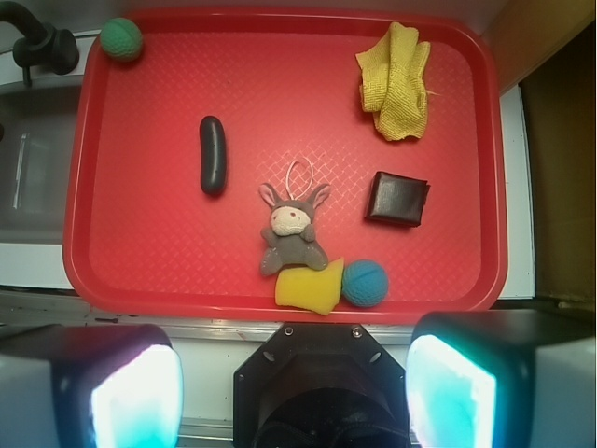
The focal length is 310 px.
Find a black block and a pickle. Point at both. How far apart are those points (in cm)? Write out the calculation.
Black block: pixel (396, 198), depth ≈ 27.9 cm
Pickle: pixel (213, 154), depth ≈ 28.3 cm
Difference in the image plane ≈ 17.3 cm
Depth difference = 28.3 - 27.9 = 0.4 cm
Total distance = √(difference in the image plane² + depth difference²) = √(17.3² + 0.4²) = 17.3 cm
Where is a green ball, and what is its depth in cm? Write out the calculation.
Pixel: (122, 38)
Opposite edges: (100, 39), (142, 39)
Size in the image = 142 - 100 = 42 px
True size ≈ 4.2 cm
Depth = focal length · true size / size in the image = 310 · 4.2 / 42 = 31.0 cm
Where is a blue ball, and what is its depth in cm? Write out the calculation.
Pixel: (365, 284)
Opposite edges: (365, 259), (365, 307)
Size in the image = 307 - 259 = 48 px
True size ≈ 4.2 cm
Depth = focal length · true size / size in the image = 310 · 4.2 / 48 = 27.1 cm
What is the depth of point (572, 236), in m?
0.253
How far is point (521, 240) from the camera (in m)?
0.294
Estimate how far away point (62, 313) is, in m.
0.299
